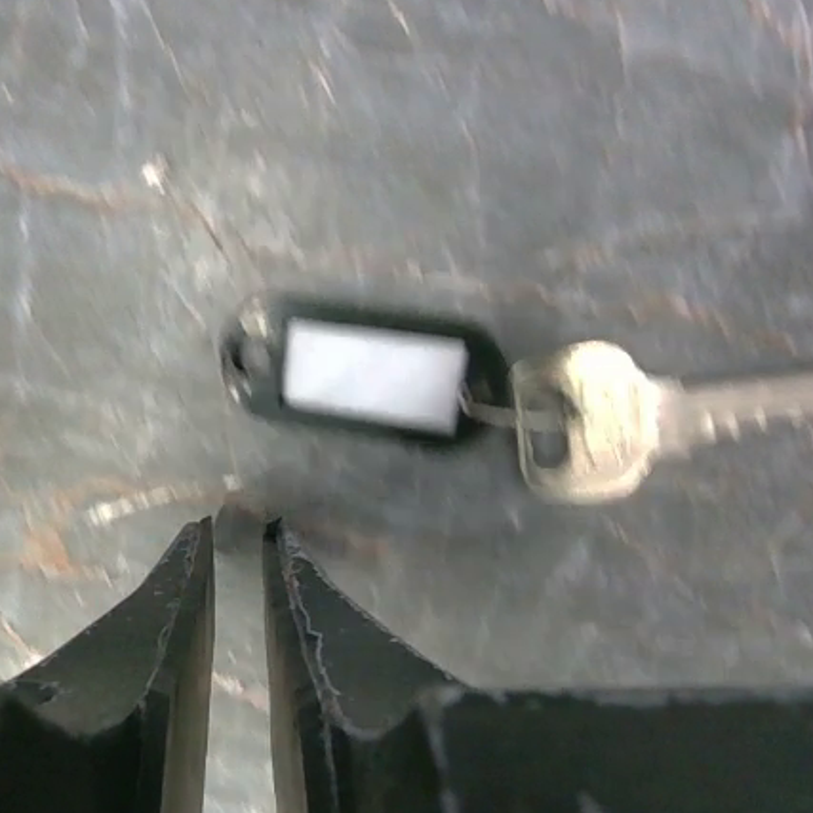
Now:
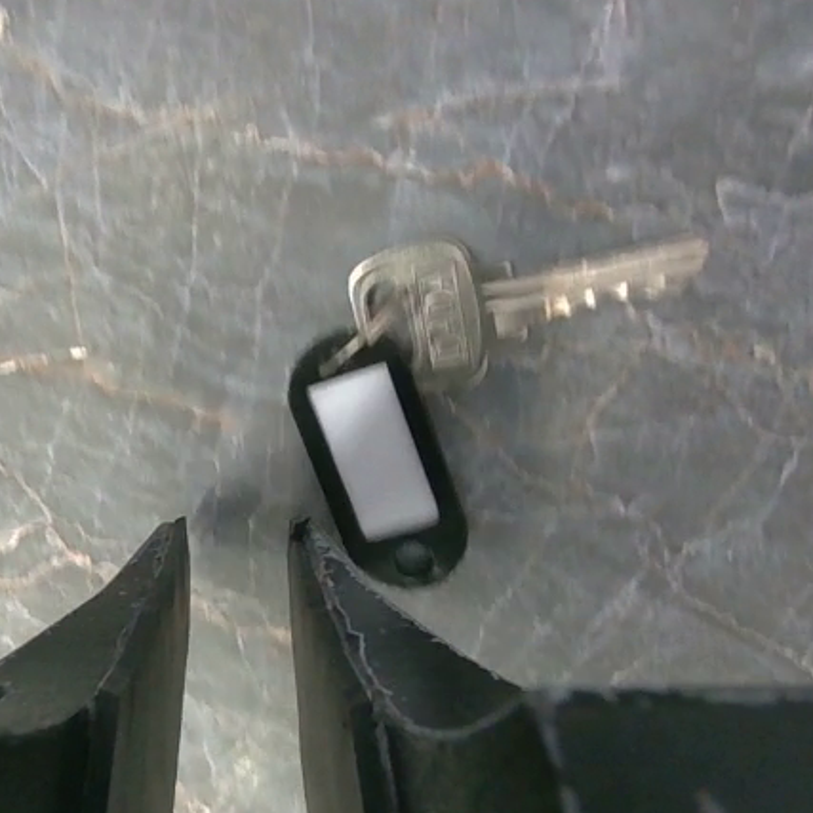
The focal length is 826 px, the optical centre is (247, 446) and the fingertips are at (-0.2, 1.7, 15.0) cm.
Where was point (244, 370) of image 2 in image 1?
[404, 500]
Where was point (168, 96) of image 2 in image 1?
[328, 236]
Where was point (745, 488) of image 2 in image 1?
out of view
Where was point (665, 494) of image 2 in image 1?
out of view
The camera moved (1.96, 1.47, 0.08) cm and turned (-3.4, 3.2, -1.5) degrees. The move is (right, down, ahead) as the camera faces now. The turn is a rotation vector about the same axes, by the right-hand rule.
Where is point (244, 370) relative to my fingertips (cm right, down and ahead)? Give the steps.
In image 1: (404, 500)
Lens distortion: small
With the camera's turn undone = (404, 500) rotated by (3.4, -3.2, 1.5) degrees = (356, 454)
Parallax in x = 356 - 244 = 112 px
Pixels from centre = 356 - 247 = 109 px
Depth = (focal length * move right - pixels from centre * move ahead) / parallax = (826 * 1.96 - 109 * 0.08) / 112 = (1618.96 - 8.72) / 112 = 1610.24 / 112 = 14.4 cm
Right of the camera = (x - centre x) * depth / focal length = (244 - 247) * 14.4 / 826 = -0.1 cm
Down from the camera = (y - centre y) * depth / focal length = (370 - 446) * 14.4 / 826 = -1.3 cm
Offset = (right, down, depth) - fingertips = (-0.1, -1.3, 14.4) - (-0.2, 1.7, 15.0) = (0.1, -3.0, -0.6) cm
If I closed now, would that point be between the fingertips? no
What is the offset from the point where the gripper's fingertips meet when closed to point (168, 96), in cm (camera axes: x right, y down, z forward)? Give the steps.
In image 1: (328, 236)
Lens distortion: small
With the camera's turn undone = (328, 236) rotated by (3.4, -3.2, 1.5) degrees = (289, 186)
Parallax in x = 289 - 168 = 121 px
Pixels from centre = 289 - 247 = 42 px
Depth = (focal length * move right - pixels from centre * move ahead) / parallax = (826 * 1.96 - 42 * 0.08) / 121 = (1618.96 - 3.36) / 121 = 1615.6 / 121 = 13.4 cm
Right of the camera = (x - centre x) * depth / focal length = (168 - 247) * 13.4 / 826 = -1.3 cm
Down from the camera = (y - centre y) * depth / focal length = (96 - 446) * 13.4 / 826 = -5.7 cm
Offset = (right, down, depth) - fingertips = (-1.3, -5.7, 13.4) - (-0.2, 1.7, 15.0) = (-1.1, -7.4, -1.6) cm
If I closed now, would that point be between the fingertips? no
